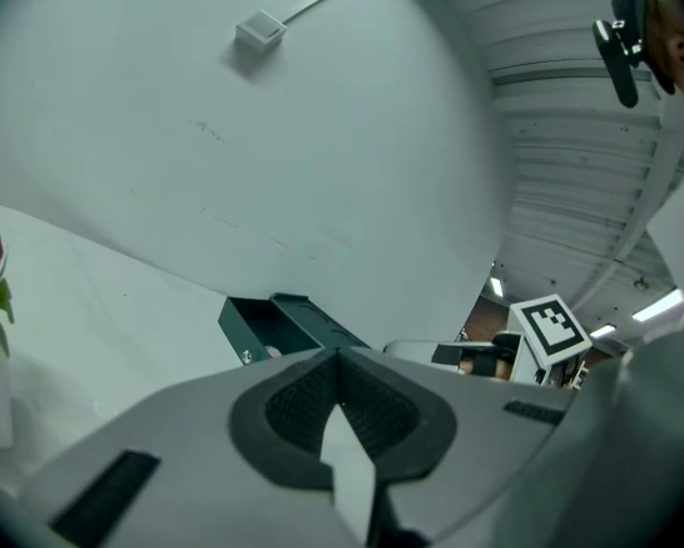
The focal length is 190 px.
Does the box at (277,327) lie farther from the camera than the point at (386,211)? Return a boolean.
False

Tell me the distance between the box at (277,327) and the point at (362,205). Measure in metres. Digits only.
0.408

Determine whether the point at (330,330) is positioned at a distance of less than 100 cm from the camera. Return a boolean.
True

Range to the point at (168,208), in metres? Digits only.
0.292

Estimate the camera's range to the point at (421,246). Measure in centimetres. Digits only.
75.7

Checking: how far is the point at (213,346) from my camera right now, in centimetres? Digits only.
25.8

